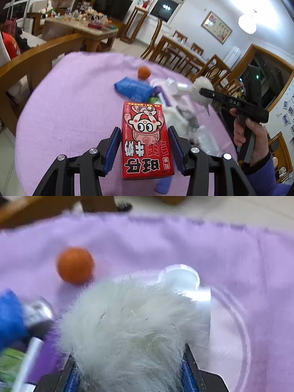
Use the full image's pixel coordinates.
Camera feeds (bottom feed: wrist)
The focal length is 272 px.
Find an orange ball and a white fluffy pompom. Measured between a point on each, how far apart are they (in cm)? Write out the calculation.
Orange ball: at (75, 266), depth ≈ 25.5 cm
White fluffy pompom: at (132, 341), depth ≈ 10.2 cm
Difference across the image ≈ 6.6 cm
Depth difference = 25.5 - 10.2 = 15.3 cm
Distance = √(difference across the image² + depth difference²) = √(6.6² + 15.3²) = 16.7 cm
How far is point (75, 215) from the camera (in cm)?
33.8
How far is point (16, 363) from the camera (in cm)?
17.4
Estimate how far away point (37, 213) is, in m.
0.83
